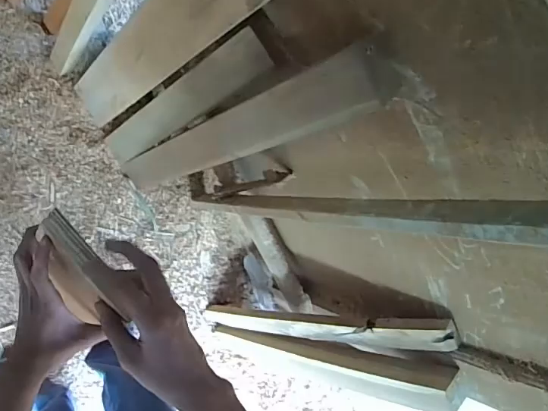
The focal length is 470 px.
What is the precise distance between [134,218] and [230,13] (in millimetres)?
679

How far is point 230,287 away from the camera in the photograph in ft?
4.208

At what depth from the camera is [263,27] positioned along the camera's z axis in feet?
2.059

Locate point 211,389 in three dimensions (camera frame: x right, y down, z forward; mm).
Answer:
(-47, 164, 395)

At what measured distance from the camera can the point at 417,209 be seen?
1.640 ft

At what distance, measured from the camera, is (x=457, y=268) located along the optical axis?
2.051 feet

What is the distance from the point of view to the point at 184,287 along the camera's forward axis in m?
1.207

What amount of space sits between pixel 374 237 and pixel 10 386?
59.1 centimetres

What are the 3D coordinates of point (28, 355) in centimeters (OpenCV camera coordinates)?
(-24.2, 16.2, 41.8)

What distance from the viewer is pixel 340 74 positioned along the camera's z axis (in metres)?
0.502

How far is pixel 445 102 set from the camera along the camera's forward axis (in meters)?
0.489

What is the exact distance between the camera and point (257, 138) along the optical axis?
680mm

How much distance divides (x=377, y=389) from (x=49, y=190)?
85.8cm

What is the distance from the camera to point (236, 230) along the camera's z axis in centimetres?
126.1

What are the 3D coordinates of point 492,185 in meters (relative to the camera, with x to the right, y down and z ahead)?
(0.257, -0.016, 0.499)
